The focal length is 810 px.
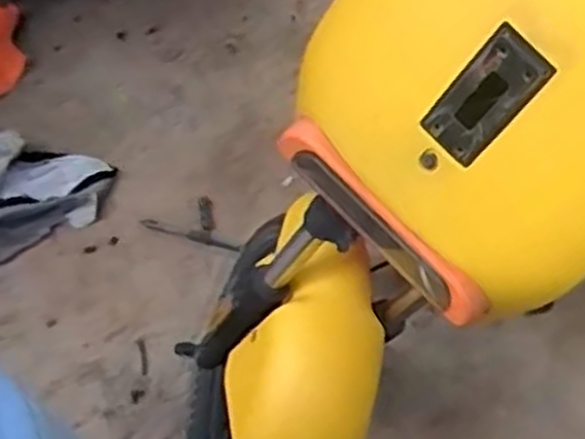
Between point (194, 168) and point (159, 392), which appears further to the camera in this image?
point (194, 168)

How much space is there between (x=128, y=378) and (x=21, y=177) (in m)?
0.384

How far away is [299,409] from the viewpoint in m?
0.817

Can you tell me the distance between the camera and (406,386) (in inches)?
46.17

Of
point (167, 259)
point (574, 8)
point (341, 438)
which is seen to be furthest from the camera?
point (167, 259)

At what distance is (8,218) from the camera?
1.305 m

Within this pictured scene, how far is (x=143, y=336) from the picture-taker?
1217 mm

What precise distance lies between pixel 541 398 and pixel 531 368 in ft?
0.153

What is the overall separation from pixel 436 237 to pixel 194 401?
61.1 centimetres

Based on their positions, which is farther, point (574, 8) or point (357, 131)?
point (357, 131)

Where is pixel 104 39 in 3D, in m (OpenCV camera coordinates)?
(-0.338, -0.327, 1.534)

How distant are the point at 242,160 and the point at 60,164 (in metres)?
0.290

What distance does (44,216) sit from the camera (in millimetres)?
1310

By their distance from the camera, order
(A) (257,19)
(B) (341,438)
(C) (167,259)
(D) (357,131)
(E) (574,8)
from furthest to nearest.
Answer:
(A) (257,19)
(C) (167,259)
(B) (341,438)
(D) (357,131)
(E) (574,8)

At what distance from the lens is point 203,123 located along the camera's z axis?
4.766 feet

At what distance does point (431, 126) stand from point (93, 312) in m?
0.799

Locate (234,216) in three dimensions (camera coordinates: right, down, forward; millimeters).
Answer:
(-91, -4, 1322)

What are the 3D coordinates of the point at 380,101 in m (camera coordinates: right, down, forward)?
(0.067, -0.089, 0.608)

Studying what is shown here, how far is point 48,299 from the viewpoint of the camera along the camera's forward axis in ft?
4.183

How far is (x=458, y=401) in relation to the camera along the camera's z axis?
3.692 feet

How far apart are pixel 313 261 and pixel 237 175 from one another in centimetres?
57.7

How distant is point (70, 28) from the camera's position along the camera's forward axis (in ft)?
5.022

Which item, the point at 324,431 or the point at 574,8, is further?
the point at 324,431
